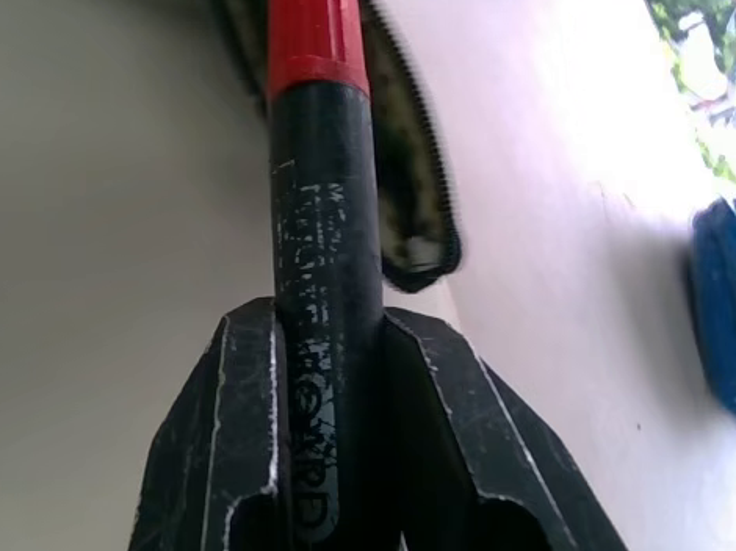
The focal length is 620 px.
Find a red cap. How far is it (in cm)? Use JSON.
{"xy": [315, 39], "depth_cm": 10.3}
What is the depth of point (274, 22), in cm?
10.9
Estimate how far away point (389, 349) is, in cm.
8.6
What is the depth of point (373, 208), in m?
0.097
